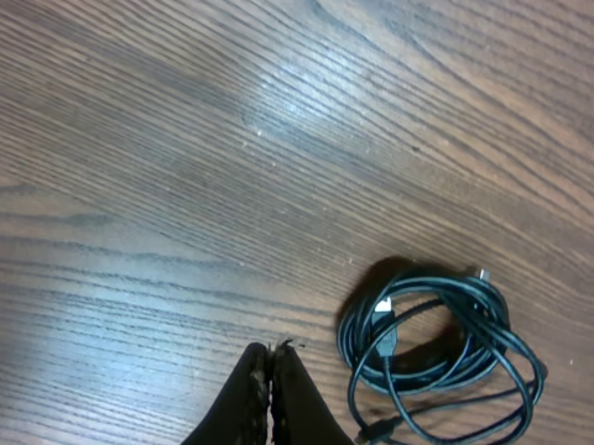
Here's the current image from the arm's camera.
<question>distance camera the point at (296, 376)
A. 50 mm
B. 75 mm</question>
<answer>B.</answer>
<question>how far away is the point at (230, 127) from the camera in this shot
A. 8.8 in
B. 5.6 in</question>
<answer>A.</answer>
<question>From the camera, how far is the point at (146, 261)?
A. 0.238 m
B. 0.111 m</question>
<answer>A.</answer>
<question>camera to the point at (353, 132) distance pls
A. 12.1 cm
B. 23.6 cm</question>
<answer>B.</answer>
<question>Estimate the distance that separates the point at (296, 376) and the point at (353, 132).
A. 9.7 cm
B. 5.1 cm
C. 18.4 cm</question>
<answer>C.</answer>
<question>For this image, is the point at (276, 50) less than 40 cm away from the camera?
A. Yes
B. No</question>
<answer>A.</answer>
